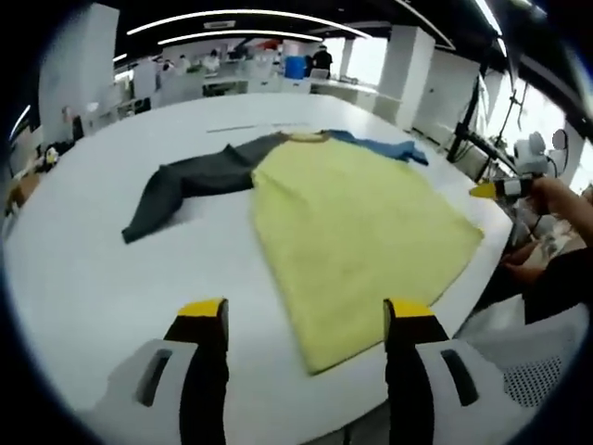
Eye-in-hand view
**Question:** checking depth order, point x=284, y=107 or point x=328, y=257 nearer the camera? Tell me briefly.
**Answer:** Of point x=284, y=107 and point x=328, y=257, nearest the camera position is point x=328, y=257.

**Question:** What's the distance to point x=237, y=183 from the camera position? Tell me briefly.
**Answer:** From where the picture was taken, point x=237, y=183 is about 0.26 metres away.

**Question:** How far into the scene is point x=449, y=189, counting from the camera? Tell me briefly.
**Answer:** Point x=449, y=189 appears at a camera distance of 0.37 metres.

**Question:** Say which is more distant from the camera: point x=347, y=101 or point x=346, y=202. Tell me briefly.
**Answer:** When point x=347, y=101 and point x=346, y=202 are compared by camera distance, the farther is point x=347, y=101.

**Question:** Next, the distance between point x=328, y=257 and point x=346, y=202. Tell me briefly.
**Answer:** As the crow flies, point x=328, y=257 to point x=346, y=202 is 0.10 metres.

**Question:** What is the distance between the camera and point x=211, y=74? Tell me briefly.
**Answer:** In this image, the depth of point x=211, y=74 is roughly 2.85 metres.

